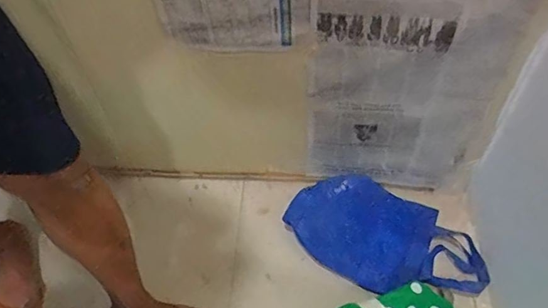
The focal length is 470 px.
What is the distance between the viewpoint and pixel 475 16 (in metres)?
0.619

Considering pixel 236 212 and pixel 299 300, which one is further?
pixel 236 212

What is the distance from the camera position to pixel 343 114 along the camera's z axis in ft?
2.750

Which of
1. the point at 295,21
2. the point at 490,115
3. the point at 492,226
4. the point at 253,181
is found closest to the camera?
the point at 295,21

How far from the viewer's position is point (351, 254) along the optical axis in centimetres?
90.8

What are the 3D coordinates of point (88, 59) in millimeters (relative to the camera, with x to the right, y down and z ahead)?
(-308, -158, 779)

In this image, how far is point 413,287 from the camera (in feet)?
2.518

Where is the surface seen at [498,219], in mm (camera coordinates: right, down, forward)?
(443, 129, 918)

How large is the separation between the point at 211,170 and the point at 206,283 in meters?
0.242

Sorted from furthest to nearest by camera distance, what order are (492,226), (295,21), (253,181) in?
(253,181) → (492,226) → (295,21)

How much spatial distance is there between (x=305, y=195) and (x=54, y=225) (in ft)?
1.605

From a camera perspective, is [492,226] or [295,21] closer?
[295,21]

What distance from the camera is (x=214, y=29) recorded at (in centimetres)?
71.1

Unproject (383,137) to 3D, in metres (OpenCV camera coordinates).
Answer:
(0.206, -0.031, 0.879)

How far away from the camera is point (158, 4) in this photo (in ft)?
2.224

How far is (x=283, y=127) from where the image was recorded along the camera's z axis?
897mm

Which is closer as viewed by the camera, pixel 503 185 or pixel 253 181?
pixel 503 185

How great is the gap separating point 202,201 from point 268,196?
0.476 ft

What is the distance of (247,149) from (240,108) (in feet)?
0.367

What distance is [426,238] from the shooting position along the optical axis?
935 millimetres

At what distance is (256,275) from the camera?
93.4 cm

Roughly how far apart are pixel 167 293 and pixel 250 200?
0.257m

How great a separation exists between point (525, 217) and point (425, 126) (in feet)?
0.862
